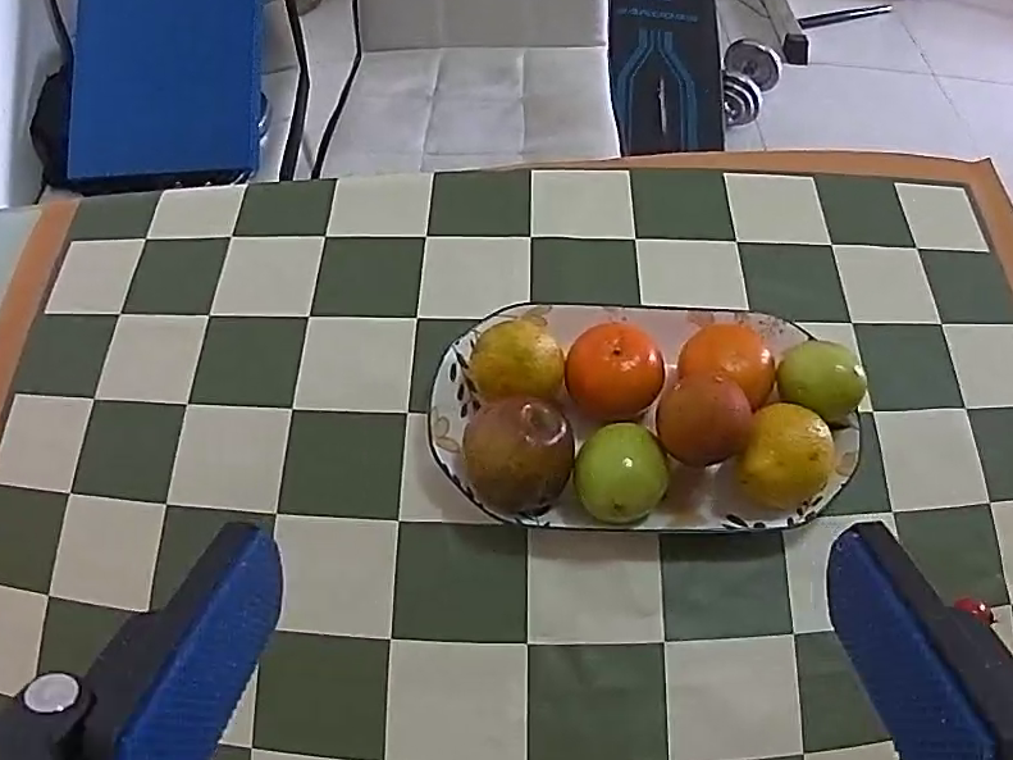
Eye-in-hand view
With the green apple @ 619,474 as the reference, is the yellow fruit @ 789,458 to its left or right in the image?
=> right
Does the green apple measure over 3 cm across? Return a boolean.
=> true
